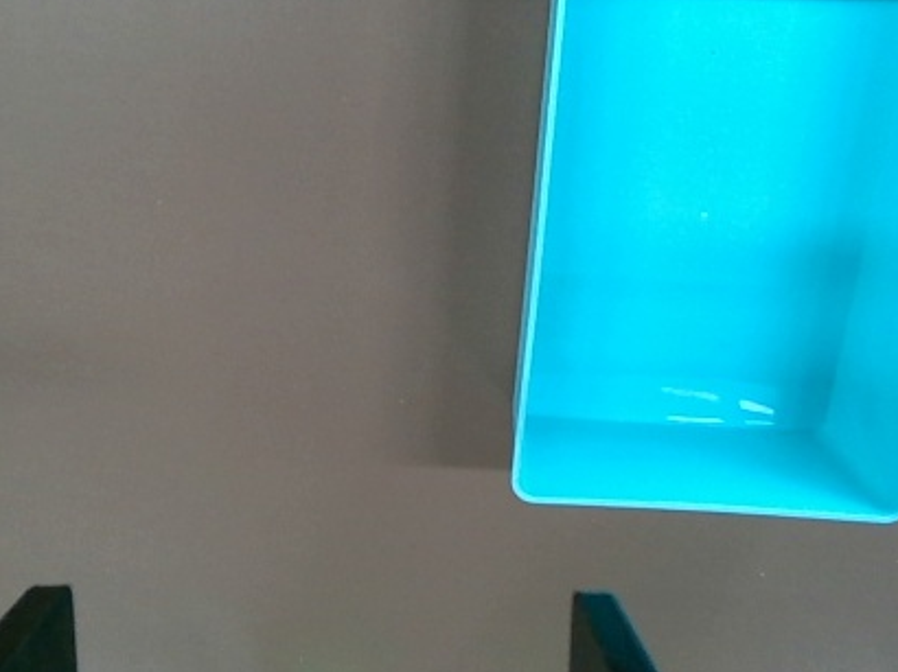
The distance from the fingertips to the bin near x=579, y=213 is 17.2 inches.
